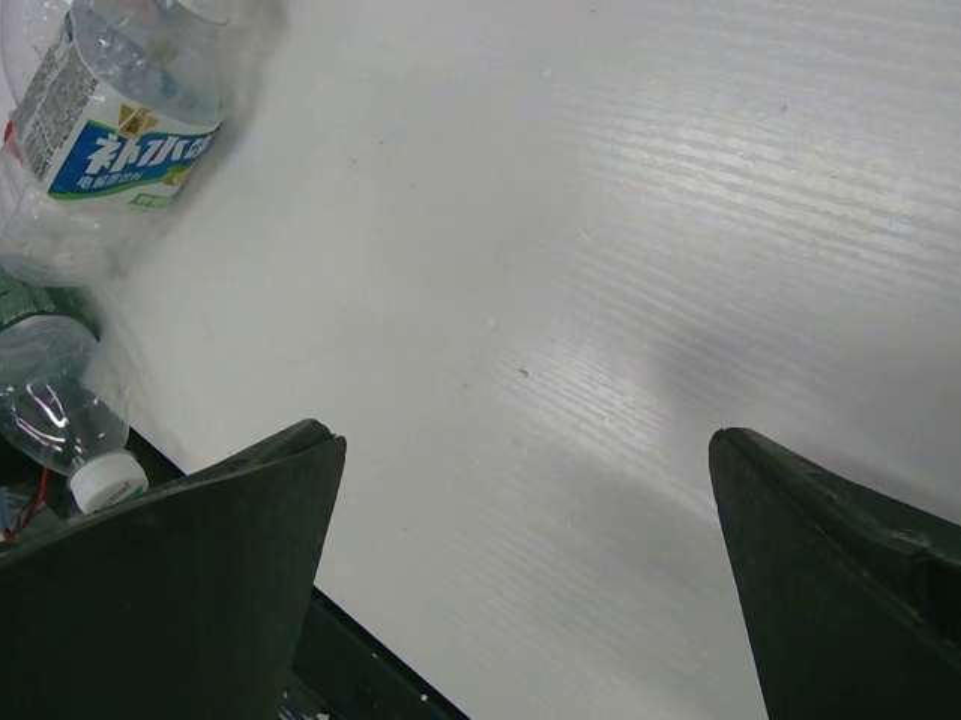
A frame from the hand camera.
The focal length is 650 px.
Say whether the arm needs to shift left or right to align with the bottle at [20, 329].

Left.

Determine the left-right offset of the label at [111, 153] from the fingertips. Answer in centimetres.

Left 19 centimetres.

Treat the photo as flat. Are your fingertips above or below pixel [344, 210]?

Below.

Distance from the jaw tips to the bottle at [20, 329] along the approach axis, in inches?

6 inches.

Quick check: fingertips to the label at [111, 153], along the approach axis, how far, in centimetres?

18 centimetres.

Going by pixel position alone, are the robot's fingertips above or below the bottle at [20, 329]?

Below.

